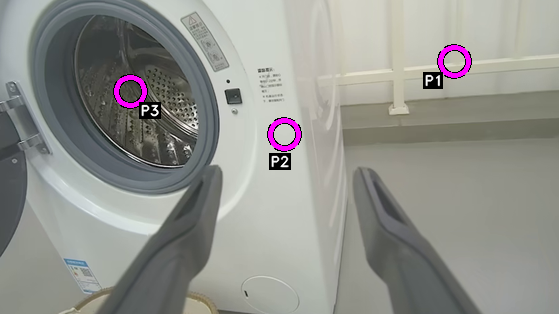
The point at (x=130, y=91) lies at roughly 29.3 inches from the camera.
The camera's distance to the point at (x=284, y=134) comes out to 16.9 inches.
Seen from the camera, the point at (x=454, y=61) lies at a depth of 42.6 inches.
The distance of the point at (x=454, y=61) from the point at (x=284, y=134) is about 36.2 inches.
